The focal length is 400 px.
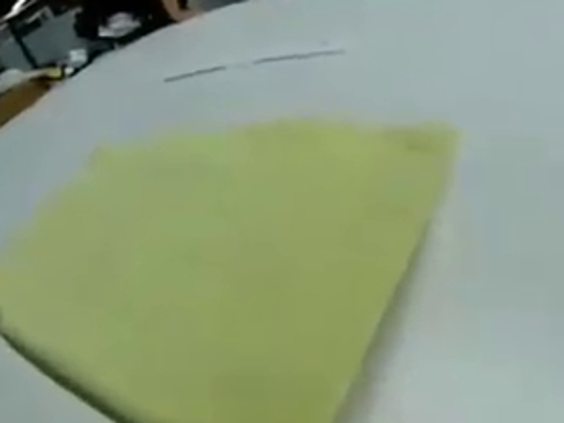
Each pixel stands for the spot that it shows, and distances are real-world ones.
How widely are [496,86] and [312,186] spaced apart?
0.603ft

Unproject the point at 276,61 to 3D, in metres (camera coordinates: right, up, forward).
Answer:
(-0.007, 0.185, 0.471)

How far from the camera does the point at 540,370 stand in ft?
0.374

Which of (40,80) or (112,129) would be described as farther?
(40,80)

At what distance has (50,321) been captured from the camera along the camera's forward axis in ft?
0.692

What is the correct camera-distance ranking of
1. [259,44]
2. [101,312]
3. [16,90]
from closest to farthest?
[101,312], [259,44], [16,90]

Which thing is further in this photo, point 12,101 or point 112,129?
point 12,101

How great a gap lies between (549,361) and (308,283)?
104 mm

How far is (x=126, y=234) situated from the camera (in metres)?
0.252

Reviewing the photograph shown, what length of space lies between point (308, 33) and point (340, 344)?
500 millimetres

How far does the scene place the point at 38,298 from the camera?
0.235 meters

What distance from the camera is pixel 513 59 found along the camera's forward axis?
0.313m

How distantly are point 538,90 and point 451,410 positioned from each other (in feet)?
0.859

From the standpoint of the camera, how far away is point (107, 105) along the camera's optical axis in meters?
0.621

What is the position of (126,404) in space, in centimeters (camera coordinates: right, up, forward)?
(-6.9, -8.2, 15.0)

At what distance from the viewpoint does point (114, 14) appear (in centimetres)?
121.3

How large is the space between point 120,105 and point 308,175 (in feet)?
1.519

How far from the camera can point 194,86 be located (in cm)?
49.9

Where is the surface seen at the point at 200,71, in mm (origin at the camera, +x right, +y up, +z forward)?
(-116, 206, 550)

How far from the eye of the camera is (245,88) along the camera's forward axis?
424mm

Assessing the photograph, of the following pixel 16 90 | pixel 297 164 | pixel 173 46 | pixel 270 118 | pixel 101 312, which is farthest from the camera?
pixel 16 90

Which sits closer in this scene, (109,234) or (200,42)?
(109,234)

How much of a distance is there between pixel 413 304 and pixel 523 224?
7.1cm
